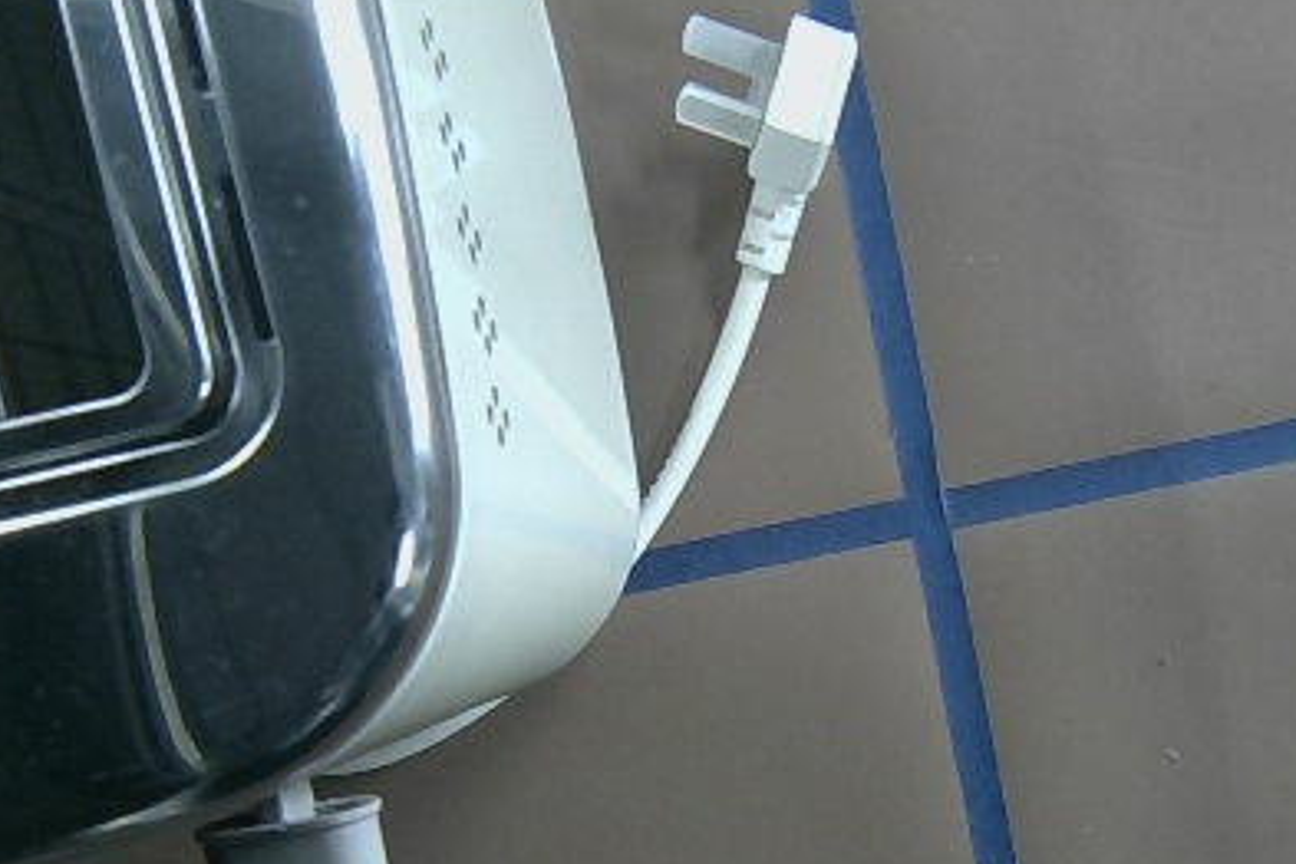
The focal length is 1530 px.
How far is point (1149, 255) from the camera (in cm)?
36.4
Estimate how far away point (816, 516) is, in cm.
36.9
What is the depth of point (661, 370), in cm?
36.6
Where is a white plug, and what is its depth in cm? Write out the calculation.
Position in the image: (796, 77)
Edges: (678, 116), (827, 157)
Apparent span = sqrt((827 - 678)^2 + (157 - 116)^2) = 155 px
Real span ≈ 3.5 cm
Distance = focal length * real span / apparent span = 1530 * 3.5 / 155 = 34.5 cm
